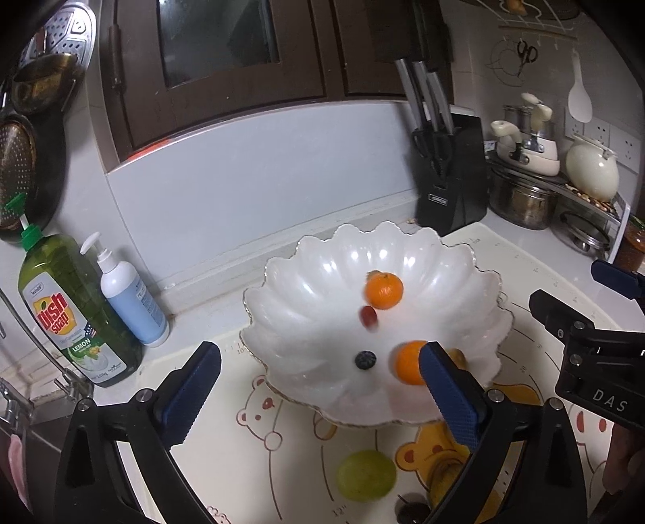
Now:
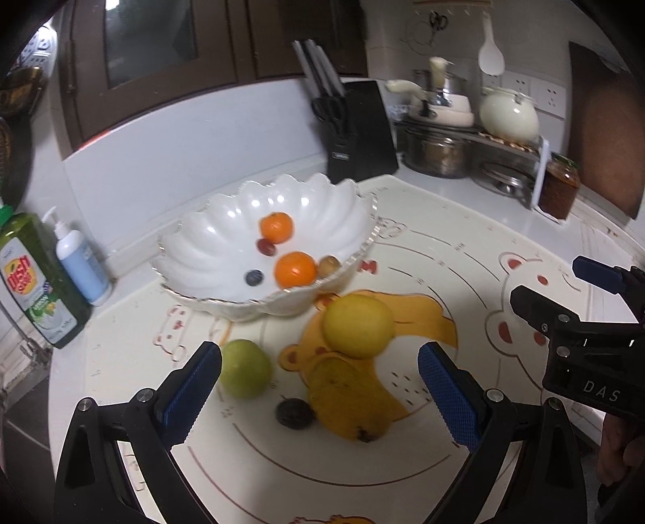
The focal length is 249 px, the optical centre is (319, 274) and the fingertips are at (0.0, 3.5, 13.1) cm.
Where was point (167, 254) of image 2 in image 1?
[254, 318]
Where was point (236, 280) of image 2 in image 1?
[343, 361]
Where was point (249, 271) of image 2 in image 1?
[360, 353]
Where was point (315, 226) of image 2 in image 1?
[420, 292]
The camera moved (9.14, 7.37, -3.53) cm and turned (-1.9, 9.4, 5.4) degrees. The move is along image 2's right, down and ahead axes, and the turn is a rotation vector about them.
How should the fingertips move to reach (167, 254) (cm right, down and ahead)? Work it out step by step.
Same point in image 1: (254, 318)
Lens distortion: too large to triangulate
Depth by eye ≈ 27.6 cm
Right of the camera ≈ -19.6 cm
Down from the camera ≈ -2.6 cm
From the fingertips = (right, down, depth) - fingertips = (-19.6, -2.6, 27.6) - (0.0, 3.5, 13.1) = (-19.6, -6.1, 14.5) cm
Between the fingers? no
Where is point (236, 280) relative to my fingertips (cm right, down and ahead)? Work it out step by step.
Same point in image 1: (343, 361)
Lens distortion: small
Without the rotation = (343, 361) rotated by (1.9, -9.4, -5.4) degrees = (310, 351)
Disparity in x = 310 - 236 = 74 px
Pixels from centre = 310 - 319 = -9 px
Depth = (focal length × move right - pixels from centre × move ahead) / disparity = (249 × 9.14 - (-9) × (-3.53)) / 74 = (2275.86 - 31.77) / 74 = 2244.09 / 74 = 30.3 cm
Right of the camera ≈ -10.5 cm
Down from the camera ≈ 0.9 cm
From the fingertips = (right, down, depth) - fingertips = (-10.5, 0.9, 30.3) - (0.0, 3.5, 13.1) = (-10.5, -2.6, 17.2) cm
Between the fingers? no
